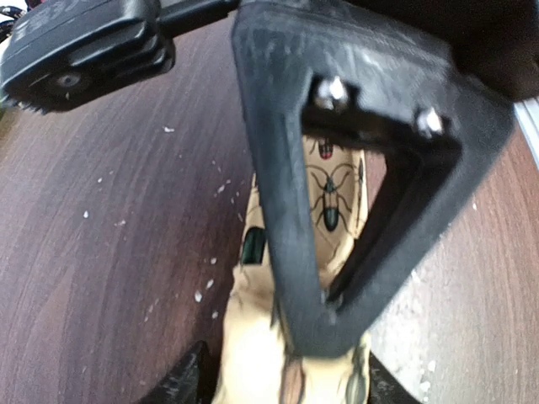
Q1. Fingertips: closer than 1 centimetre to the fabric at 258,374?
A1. no

